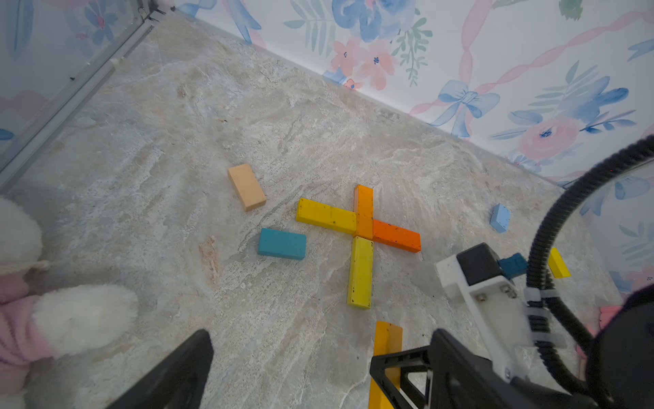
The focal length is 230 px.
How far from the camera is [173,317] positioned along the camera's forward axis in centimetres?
23.1

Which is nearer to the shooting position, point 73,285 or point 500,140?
point 73,285

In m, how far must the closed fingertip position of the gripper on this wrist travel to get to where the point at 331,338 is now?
0.204

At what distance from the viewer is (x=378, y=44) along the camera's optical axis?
46.1 cm

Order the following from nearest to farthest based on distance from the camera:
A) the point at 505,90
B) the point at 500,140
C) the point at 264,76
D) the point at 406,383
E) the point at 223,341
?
the point at 406,383
the point at 223,341
the point at 264,76
the point at 505,90
the point at 500,140

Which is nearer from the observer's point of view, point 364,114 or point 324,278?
point 324,278

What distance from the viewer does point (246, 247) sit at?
284 mm

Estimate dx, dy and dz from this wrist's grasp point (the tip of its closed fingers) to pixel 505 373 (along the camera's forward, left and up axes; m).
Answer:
(0.060, -0.124, -0.055)

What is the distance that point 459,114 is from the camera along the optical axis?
0.564m

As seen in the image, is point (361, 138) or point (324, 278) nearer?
point (324, 278)

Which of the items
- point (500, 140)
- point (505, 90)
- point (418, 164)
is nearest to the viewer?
point (418, 164)

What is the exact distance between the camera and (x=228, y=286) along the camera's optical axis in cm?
25.9

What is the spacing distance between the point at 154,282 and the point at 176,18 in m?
0.435

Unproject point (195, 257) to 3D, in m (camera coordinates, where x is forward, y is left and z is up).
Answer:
(0.260, 0.144, -0.053)

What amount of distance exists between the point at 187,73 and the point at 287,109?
0.162m

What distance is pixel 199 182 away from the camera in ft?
0.976

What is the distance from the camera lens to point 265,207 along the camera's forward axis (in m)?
0.316

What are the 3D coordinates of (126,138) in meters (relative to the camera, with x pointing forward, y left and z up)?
(0.289, 0.248, 0.082)

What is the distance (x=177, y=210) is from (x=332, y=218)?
0.641 ft

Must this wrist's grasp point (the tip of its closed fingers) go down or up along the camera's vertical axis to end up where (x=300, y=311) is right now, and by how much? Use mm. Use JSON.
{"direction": "down", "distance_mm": 66}

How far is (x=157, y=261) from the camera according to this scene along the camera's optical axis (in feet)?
0.807

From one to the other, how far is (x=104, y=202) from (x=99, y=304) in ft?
0.397

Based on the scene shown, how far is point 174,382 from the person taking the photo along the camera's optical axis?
0.071 metres

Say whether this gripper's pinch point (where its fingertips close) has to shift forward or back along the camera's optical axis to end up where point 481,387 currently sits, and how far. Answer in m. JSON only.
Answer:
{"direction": "back", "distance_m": 0.030}

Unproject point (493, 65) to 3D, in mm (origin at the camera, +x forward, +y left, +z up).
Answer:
(472, -353, 274)

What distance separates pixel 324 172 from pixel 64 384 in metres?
0.346

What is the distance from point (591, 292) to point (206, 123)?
2.753ft
